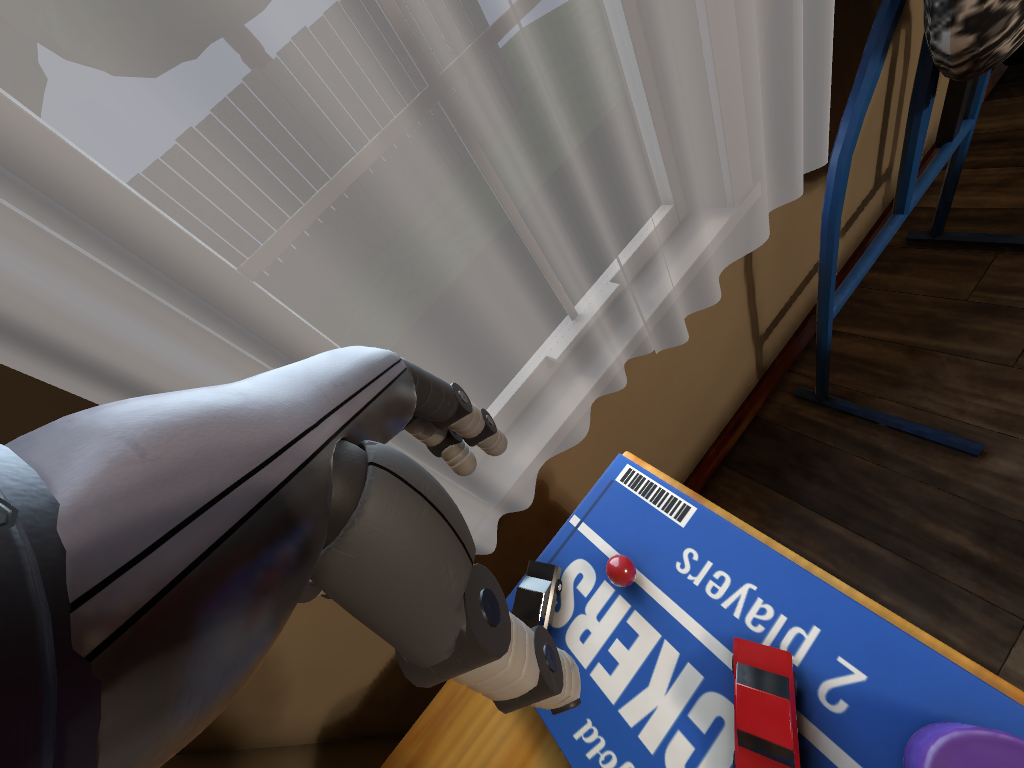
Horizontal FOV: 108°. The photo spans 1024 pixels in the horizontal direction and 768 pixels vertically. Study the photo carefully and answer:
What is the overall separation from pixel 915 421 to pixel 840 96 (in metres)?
0.647

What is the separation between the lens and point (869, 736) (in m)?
0.188

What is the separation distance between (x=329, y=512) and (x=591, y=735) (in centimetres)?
28.4

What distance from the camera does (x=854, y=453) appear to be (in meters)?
0.801

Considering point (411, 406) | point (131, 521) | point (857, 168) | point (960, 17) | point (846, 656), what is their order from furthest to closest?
1. point (857, 168)
2. point (960, 17)
3. point (846, 656)
4. point (411, 406)
5. point (131, 521)

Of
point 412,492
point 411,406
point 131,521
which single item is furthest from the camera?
point 411,406

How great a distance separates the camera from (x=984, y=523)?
65.2 cm

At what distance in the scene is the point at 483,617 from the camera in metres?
0.086

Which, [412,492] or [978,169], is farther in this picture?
[978,169]

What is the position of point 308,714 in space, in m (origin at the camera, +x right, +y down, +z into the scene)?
(-0.247, 0.401, 0.457)

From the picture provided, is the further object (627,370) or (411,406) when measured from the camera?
(627,370)

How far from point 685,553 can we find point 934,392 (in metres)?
0.924

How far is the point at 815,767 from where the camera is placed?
19.1 centimetres

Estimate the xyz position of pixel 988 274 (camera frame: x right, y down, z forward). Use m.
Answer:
(1.086, -0.250, 0.858)

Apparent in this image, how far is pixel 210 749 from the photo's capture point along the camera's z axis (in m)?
0.395

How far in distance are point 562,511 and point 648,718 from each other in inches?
15.19

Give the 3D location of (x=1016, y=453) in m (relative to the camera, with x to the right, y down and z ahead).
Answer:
(0.910, 0.125, 0.679)

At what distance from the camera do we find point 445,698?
342 mm

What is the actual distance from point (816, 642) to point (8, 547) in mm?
313

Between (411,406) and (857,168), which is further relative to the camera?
(857,168)

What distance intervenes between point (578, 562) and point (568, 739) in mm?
108

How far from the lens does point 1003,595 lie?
23.61 inches

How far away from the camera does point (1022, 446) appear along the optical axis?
2.231 ft
